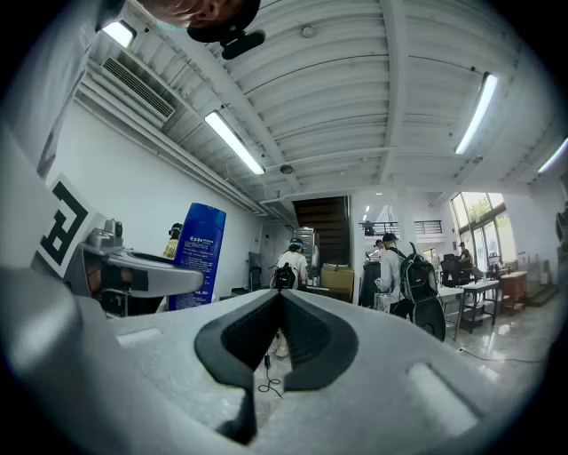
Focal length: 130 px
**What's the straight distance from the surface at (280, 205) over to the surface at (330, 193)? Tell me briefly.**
Around 1.52 m.

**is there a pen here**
no

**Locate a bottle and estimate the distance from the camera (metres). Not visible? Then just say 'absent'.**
(197, 252), 0.15 m

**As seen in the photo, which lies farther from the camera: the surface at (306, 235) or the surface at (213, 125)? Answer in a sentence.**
The surface at (306, 235) is further away.

